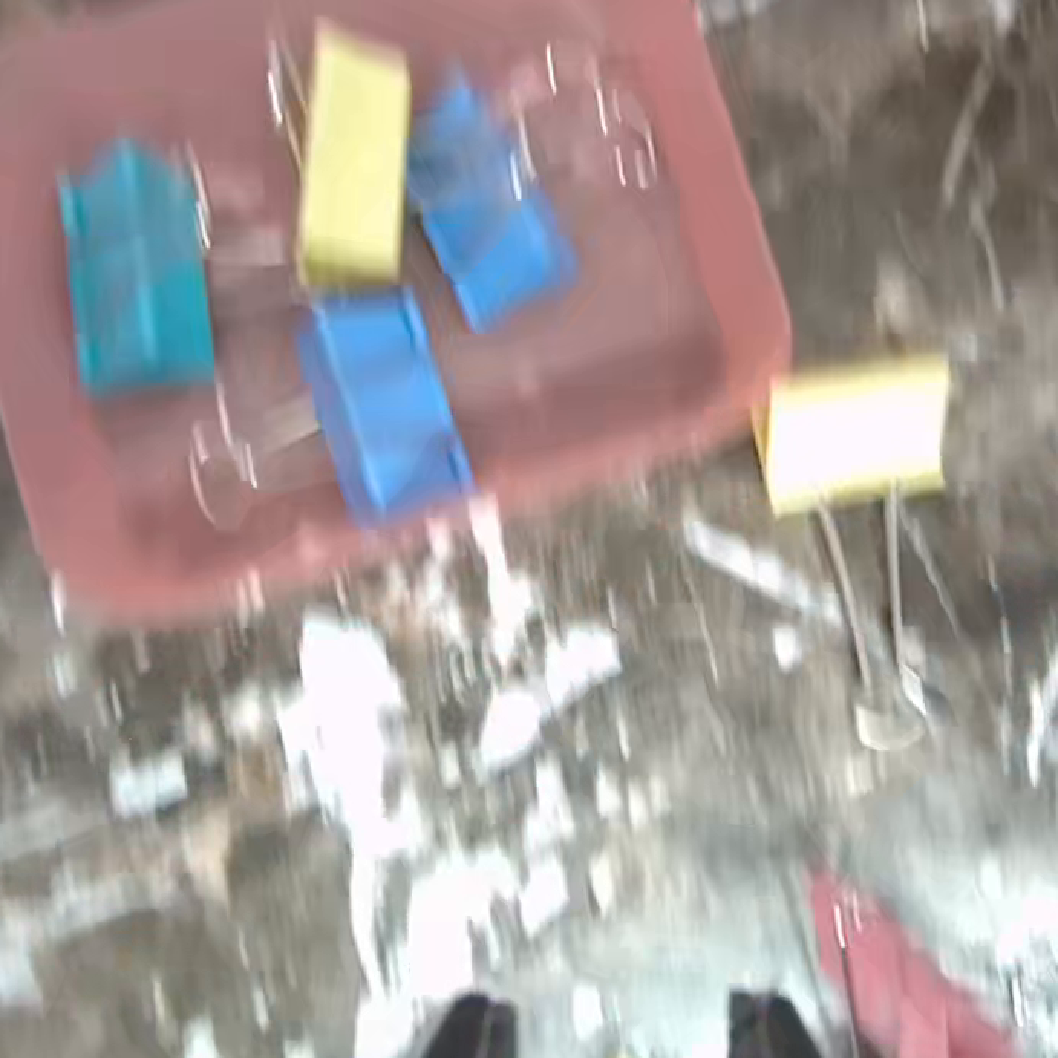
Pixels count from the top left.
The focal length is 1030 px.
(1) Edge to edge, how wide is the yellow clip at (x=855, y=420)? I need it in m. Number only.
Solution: 0.036
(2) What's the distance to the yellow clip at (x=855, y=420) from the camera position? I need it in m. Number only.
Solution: 0.278
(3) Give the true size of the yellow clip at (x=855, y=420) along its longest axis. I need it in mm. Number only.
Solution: 52
